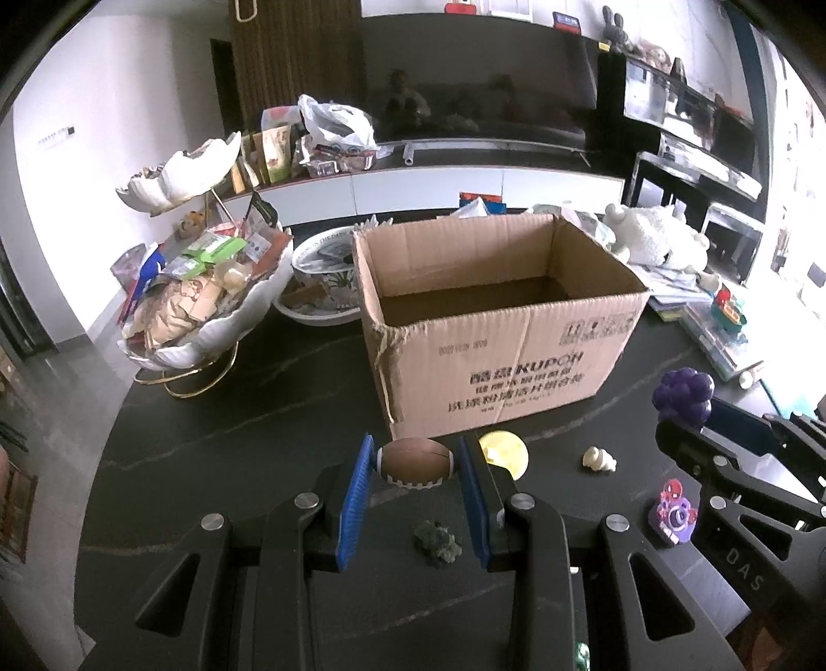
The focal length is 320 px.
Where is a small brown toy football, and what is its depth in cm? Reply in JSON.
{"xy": [406, 462], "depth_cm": 10.9}
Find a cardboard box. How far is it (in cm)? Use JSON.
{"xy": [489, 320], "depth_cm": 19.5}
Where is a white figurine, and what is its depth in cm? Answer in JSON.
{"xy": [598, 460], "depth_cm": 25.4}
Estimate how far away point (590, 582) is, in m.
0.058
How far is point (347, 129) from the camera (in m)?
1.085
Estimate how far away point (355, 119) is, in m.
1.082
